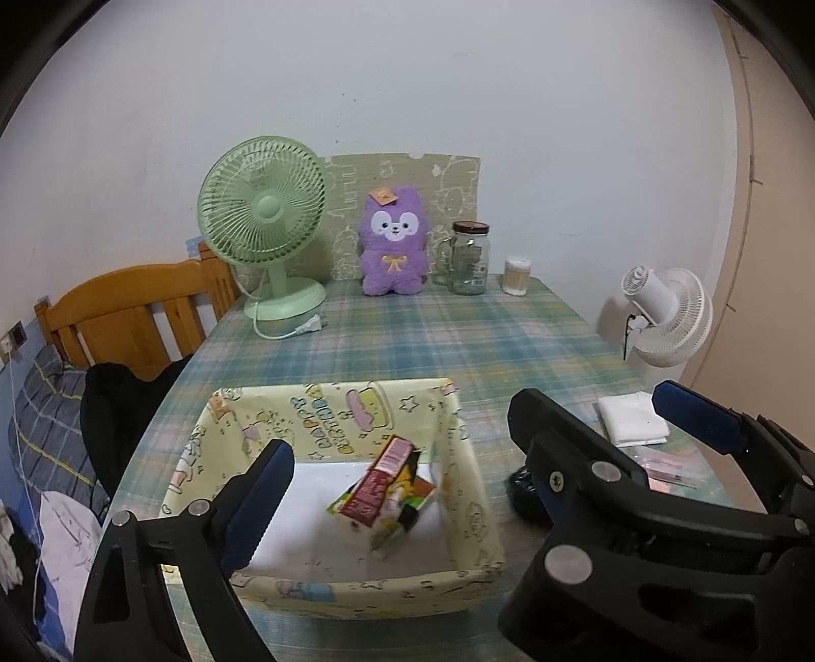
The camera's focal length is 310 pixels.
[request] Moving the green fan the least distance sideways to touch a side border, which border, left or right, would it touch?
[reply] Left
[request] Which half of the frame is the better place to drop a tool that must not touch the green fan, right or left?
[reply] Right
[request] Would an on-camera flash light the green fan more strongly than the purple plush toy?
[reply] Yes
